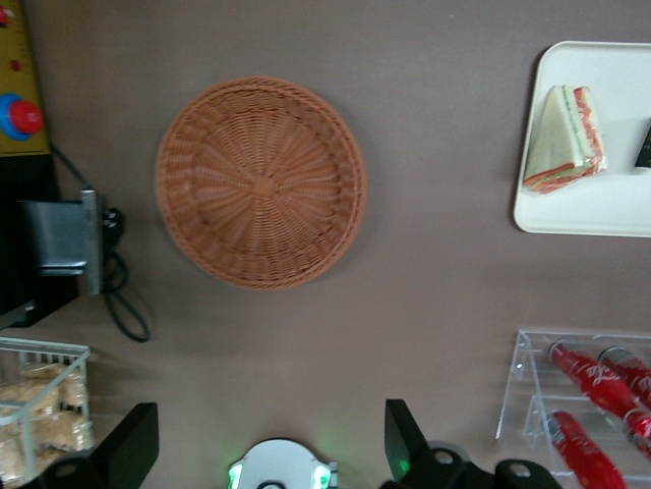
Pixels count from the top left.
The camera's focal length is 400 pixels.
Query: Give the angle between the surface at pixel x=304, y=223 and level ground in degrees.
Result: 5
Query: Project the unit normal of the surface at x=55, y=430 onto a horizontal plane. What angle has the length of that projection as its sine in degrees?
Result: 14
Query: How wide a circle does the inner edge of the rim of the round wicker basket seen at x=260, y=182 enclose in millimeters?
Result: 274
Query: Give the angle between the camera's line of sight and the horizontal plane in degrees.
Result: 75
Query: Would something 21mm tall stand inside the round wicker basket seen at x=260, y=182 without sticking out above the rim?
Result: yes
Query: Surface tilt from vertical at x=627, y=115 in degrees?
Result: 89
